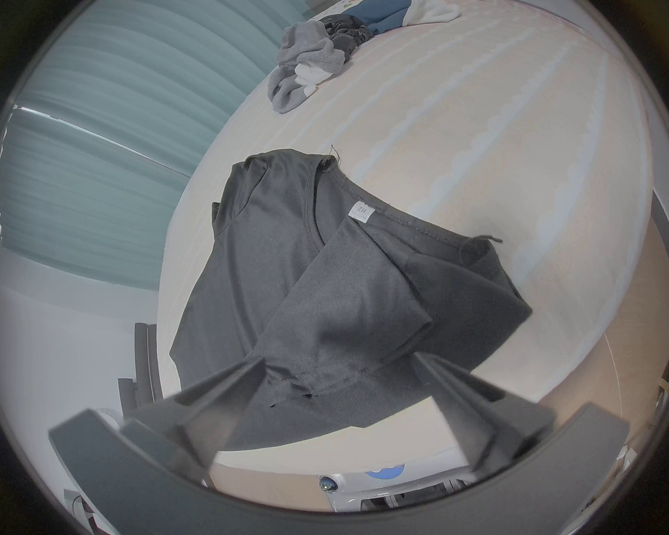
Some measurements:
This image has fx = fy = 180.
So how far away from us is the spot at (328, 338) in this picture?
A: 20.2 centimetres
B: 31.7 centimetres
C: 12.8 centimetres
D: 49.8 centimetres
C
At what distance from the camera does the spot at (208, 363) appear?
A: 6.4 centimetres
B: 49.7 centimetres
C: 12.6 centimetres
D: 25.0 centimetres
D
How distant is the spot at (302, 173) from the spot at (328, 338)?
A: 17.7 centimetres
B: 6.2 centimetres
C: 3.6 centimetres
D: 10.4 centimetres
A
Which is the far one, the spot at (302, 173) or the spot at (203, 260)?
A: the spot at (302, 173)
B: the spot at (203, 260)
B
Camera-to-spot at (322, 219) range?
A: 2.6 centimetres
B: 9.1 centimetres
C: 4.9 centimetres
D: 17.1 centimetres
D
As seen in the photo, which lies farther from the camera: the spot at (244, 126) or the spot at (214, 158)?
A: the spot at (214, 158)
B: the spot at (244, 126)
A
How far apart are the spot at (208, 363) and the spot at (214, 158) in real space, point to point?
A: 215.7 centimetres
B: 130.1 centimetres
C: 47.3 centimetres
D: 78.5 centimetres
D
